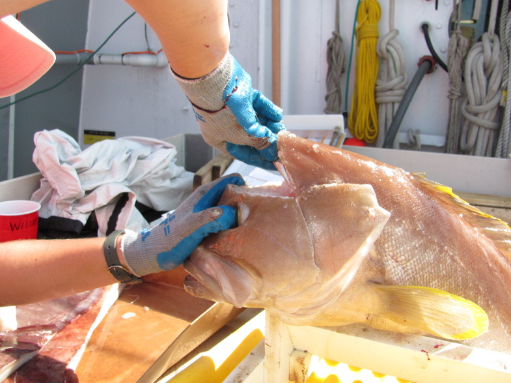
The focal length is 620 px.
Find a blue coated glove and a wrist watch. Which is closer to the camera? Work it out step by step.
Blue coated glove: at (180, 230), depth ≈ 70.2 cm
Wrist watch: at (115, 260), depth ≈ 78.3 cm
Depths: 70.2 < 78.3
Answer: blue coated glove
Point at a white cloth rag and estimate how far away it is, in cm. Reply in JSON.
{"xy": [107, 178], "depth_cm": 124.9}
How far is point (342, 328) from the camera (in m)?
0.71
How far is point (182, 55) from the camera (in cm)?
68.0
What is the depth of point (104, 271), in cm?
79.8
